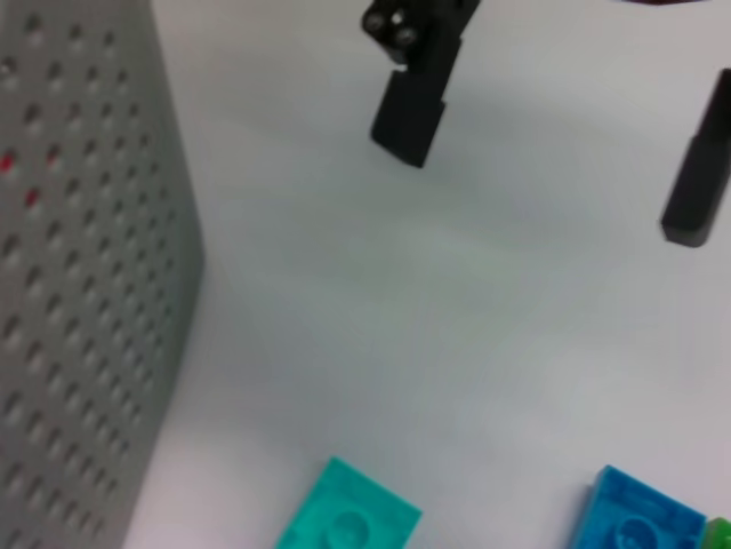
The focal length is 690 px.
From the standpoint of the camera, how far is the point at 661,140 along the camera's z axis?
0.29 metres

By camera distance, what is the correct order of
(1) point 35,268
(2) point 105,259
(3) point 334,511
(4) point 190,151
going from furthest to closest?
(4) point 190,151
(3) point 334,511
(2) point 105,259
(1) point 35,268

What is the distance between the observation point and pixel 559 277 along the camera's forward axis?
25.7 centimetres

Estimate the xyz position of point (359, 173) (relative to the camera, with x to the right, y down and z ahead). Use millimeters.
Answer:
(0, -42, 278)

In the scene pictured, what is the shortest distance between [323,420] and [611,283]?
4.61 inches

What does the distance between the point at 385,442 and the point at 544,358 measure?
0.06 metres

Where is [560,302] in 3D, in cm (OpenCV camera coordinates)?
(7.3, 0.8, 25.2)

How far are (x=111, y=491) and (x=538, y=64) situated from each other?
246 mm

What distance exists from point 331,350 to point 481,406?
0.05 m

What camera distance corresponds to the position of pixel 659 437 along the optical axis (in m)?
0.23

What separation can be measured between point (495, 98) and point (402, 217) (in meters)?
0.08

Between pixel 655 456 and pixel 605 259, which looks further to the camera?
pixel 605 259

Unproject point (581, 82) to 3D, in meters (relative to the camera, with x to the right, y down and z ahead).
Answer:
(0.098, -0.086, 0.307)

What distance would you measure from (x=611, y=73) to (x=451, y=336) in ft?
0.50

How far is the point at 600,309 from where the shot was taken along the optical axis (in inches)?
9.89

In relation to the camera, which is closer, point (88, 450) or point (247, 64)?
point (88, 450)

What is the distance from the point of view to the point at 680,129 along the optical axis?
0.30 metres

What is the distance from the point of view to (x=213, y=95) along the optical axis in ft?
0.97

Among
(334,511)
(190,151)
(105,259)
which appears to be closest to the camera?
(105,259)

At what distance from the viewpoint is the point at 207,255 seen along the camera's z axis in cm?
25.7

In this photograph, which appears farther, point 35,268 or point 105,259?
point 105,259

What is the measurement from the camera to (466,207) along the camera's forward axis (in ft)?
0.89

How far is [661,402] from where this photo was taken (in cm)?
23.4
